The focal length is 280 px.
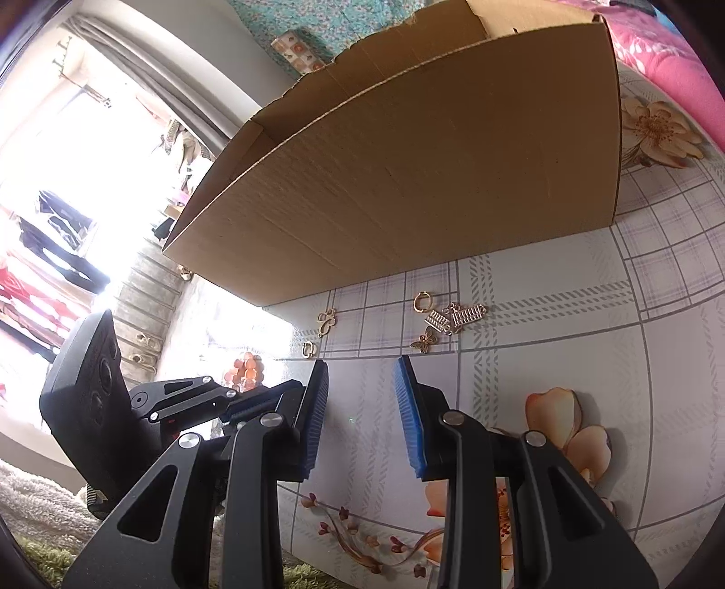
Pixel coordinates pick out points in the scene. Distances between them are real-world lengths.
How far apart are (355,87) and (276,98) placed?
1.693 metres

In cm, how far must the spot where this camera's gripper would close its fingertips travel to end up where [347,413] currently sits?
4.3

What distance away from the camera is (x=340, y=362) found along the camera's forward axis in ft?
0.582

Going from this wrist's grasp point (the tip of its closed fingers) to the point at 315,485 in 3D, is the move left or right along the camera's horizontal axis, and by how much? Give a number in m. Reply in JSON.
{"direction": "left", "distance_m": 0.029}

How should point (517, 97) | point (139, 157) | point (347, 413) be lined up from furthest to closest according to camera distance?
1. point (139, 157)
2. point (347, 413)
3. point (517, 97)

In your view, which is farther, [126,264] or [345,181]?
[126,264]

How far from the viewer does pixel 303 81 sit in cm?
23.1

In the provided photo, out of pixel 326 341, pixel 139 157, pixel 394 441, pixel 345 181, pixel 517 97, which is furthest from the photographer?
pixel 139 157

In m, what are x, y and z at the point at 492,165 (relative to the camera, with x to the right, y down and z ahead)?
(0.052, -0.053, 0.092)

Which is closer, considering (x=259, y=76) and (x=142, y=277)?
(x=259, y=76)

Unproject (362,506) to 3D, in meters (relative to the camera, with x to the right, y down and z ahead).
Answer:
(0.001, 0.114, 0.123)

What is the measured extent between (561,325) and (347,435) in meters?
0.130

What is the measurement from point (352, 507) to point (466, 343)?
0.368ft

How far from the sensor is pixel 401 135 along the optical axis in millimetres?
86

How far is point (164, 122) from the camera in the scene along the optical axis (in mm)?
1517

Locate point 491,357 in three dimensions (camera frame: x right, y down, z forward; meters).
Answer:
(0.064, 0.028, 0.123)

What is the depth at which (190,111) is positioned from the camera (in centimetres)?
119.7

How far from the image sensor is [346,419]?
0.156 metres

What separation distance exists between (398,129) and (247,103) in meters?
1.801

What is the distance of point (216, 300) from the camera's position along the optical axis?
0.342 meters

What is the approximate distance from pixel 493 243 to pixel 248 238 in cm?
14.1

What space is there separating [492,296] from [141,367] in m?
2.554

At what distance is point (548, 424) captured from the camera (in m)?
0.092

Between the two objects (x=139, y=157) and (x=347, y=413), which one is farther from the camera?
(x=139, y=157)

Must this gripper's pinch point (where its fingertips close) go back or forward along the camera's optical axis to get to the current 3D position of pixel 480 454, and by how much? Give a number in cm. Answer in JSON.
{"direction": "back", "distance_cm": 6.7}

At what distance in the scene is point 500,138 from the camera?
79 millimetres

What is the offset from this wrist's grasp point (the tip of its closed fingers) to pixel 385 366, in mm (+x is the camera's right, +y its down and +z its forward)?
(14, 2, 28)
